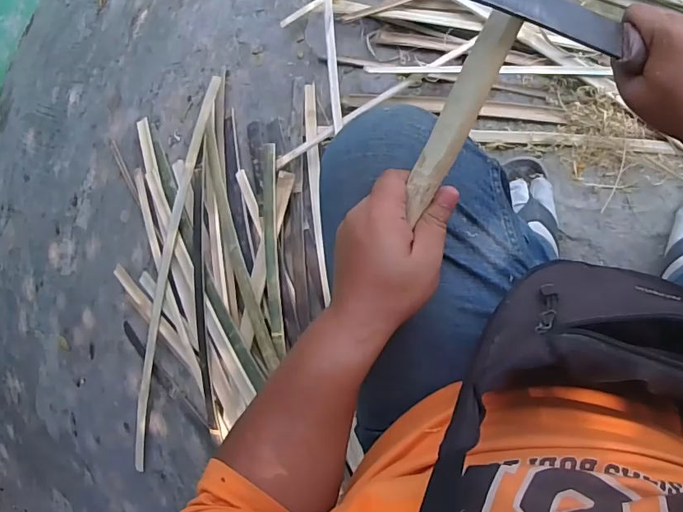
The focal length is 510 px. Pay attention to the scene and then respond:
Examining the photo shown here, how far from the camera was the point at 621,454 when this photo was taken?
0.270m

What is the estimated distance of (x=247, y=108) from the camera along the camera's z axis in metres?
0.928

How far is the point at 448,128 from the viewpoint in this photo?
0.344 m

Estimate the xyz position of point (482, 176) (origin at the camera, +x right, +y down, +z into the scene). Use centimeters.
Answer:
(12.4, -7.0, 42.9)

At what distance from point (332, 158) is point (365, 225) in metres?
0.102

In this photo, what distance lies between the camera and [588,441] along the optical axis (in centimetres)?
28.1

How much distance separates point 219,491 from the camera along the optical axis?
0.340 metres

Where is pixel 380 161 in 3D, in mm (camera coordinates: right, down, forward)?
(32, -78, 416)

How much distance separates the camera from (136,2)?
110.3 cm

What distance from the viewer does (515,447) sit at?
300mm

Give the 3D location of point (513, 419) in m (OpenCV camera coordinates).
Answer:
(0.111, 0.115, 0.322)

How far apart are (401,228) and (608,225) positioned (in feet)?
1.621

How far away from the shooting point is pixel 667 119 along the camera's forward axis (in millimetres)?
288

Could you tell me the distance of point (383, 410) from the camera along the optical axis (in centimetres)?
44.7
